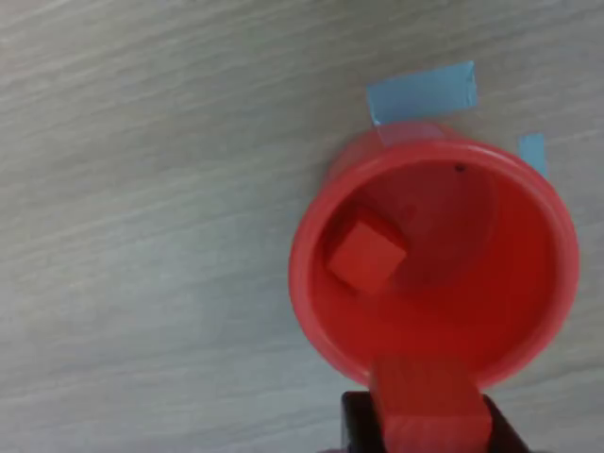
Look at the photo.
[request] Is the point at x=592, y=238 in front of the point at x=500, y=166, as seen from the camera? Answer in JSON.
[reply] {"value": false}
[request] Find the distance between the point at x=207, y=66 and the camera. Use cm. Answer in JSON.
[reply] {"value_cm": 24}
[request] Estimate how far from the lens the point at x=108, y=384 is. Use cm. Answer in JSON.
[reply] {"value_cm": 31}
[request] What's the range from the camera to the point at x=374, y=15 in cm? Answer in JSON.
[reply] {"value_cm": 23}
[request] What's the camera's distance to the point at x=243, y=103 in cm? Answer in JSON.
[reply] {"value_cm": 25}
